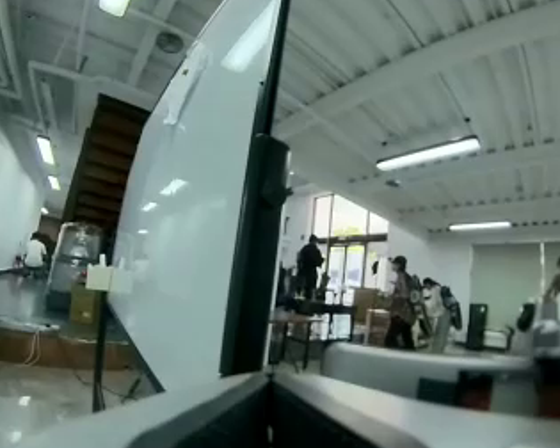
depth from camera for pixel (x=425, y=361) 9 cm
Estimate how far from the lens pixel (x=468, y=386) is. 8 cm
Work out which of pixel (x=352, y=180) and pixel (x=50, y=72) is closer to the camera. pixel (x=50, y=72)
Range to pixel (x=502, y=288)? 459 cm
